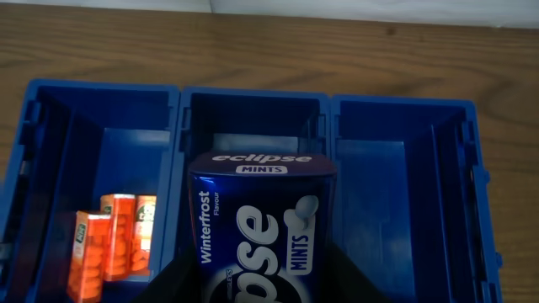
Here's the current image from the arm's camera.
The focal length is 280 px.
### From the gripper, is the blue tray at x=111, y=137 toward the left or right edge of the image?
left

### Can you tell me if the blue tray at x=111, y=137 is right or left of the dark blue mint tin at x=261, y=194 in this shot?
left

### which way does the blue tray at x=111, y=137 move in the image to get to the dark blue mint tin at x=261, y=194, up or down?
down

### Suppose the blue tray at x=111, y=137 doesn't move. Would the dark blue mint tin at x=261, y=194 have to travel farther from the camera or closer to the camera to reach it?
farther

